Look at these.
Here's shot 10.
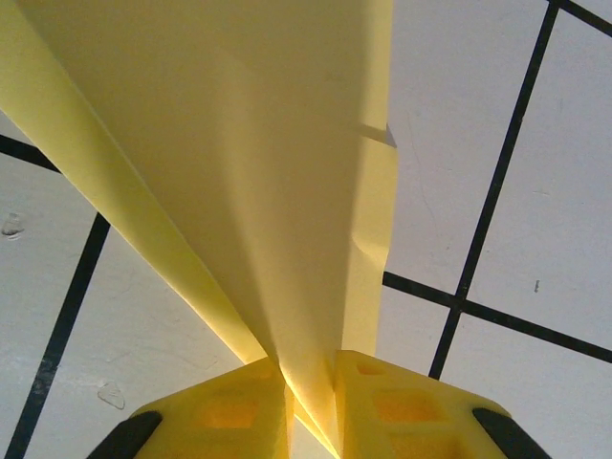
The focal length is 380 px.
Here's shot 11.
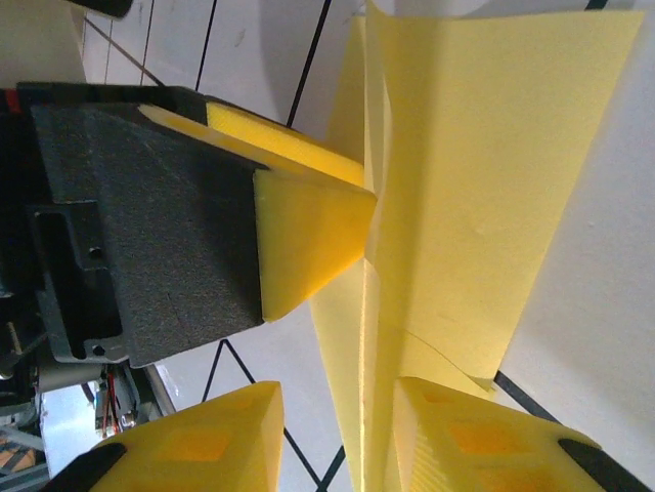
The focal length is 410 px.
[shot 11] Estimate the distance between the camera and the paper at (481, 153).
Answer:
11.7 cm
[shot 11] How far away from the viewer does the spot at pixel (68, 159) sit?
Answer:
7.9 cm
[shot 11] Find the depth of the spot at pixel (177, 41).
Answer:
26.6 cm
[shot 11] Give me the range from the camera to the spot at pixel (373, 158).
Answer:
14.8 cm
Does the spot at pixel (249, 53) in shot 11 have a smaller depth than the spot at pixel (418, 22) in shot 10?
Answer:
no
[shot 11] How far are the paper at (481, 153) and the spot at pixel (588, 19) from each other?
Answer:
3.9 cm
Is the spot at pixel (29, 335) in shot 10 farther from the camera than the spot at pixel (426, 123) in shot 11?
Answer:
no
